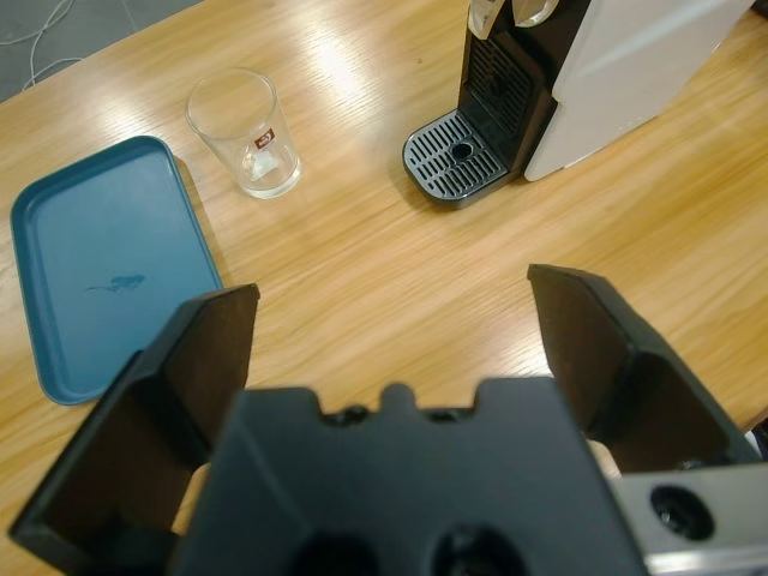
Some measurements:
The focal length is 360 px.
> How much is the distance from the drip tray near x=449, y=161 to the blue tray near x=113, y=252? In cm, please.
33.1 cm.
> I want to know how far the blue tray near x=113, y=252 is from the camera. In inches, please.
13.4 in.
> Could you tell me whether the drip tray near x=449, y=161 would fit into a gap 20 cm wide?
Yes.
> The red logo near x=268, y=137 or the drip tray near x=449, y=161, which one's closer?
The red logo.
